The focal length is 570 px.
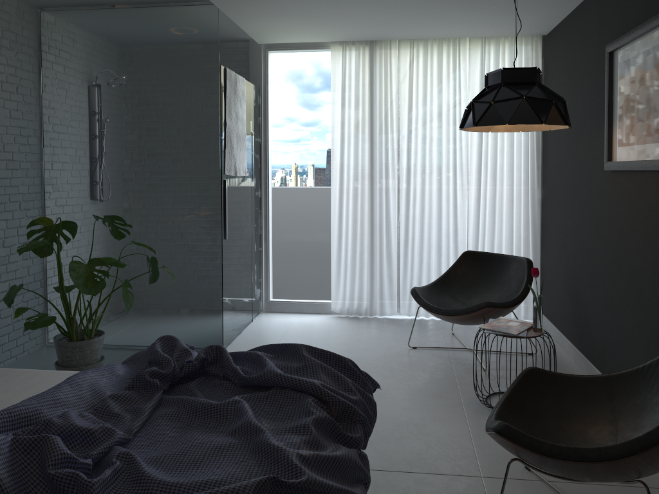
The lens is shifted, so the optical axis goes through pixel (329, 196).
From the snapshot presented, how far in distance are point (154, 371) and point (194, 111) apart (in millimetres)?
2443

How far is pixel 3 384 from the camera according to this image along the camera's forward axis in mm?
2387

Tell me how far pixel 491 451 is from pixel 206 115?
2.84 metres

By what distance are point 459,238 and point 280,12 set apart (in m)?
2.47

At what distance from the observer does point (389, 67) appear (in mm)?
5081

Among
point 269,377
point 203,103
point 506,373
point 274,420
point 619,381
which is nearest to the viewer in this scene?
point 274,420

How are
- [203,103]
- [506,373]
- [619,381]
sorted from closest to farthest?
[619,381]
[506,373]
[203,103]

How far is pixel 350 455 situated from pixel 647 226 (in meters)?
1.99

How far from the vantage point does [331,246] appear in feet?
17.0

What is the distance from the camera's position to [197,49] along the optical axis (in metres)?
4.11

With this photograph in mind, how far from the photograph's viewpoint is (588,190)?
3711 millimetres

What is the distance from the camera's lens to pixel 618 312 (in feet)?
10.5

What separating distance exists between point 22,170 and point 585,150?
392cm

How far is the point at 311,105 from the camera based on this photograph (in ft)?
17.4

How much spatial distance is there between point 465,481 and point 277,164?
11.4ft

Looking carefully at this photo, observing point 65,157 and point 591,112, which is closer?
point 591,112

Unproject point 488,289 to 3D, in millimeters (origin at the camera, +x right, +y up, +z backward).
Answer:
(1228, -716, -4384)

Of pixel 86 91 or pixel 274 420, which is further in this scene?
pixel 86 91

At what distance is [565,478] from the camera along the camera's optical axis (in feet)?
6.55

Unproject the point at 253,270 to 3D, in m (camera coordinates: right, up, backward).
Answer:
(-0.67, -0.66, -5.07)

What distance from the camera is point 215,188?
13.6 ft

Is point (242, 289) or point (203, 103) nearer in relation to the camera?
point (203, 103)

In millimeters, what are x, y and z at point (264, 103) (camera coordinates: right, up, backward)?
(-602, 866, -5287)
